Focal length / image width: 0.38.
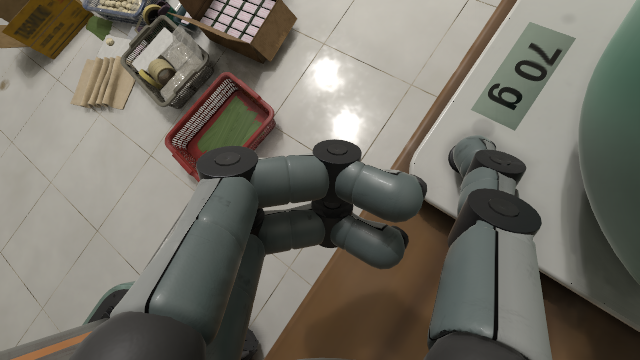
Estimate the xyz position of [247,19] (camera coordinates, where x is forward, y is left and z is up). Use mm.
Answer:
(1058, 294, 652)

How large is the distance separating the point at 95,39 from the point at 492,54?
6.236 feet

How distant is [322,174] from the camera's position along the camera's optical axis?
8.0 centimetres

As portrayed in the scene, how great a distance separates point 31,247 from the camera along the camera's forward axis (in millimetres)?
1201

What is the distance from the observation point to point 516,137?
0.443 ft

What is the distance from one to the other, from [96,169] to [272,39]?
100.2cm

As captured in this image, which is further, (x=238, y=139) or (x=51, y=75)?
(x=51, y=75)

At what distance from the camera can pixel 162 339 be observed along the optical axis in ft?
0.125

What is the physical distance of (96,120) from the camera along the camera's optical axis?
1.265m

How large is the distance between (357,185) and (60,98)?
1905 millimetres

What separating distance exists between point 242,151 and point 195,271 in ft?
0.138

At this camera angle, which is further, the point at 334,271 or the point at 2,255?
the point at 2,255

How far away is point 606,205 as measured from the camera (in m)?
0.087

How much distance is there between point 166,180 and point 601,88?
4.164 ft

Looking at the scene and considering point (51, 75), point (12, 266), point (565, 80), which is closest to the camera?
point (565, 80)

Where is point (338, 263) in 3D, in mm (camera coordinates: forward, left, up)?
(160, -11, -51)

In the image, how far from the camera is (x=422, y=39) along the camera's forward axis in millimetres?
983

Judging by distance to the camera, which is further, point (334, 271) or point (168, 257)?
point (334, 271)

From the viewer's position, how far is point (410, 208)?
0.073 m

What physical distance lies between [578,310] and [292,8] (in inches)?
52.05

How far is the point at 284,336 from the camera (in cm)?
15.9

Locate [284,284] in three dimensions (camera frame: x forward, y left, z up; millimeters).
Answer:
(921, 125, -369)

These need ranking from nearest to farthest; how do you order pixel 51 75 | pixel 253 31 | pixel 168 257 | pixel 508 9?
pixel 168 257, pixel 508 9, pixel 253 31, pixel 51 75
